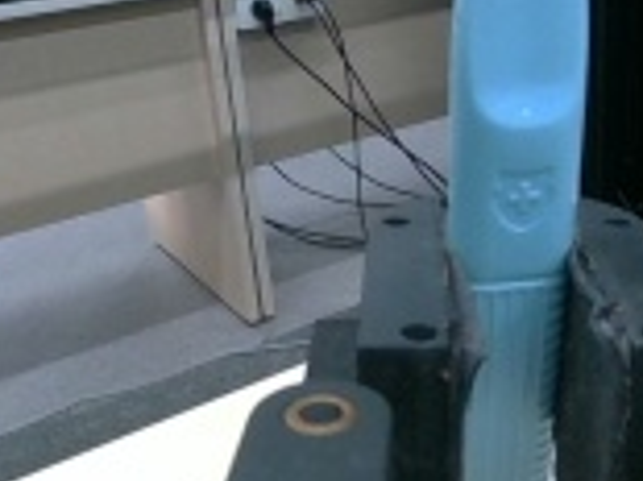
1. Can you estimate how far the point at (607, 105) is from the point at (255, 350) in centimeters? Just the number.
82
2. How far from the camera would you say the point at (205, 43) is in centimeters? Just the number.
156
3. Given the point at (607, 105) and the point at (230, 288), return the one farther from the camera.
point at (230, 288)
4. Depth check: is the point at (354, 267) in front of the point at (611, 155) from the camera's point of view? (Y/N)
N
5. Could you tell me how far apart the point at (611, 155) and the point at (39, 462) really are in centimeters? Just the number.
107
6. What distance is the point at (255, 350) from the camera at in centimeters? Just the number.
178
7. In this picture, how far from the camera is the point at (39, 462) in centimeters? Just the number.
155
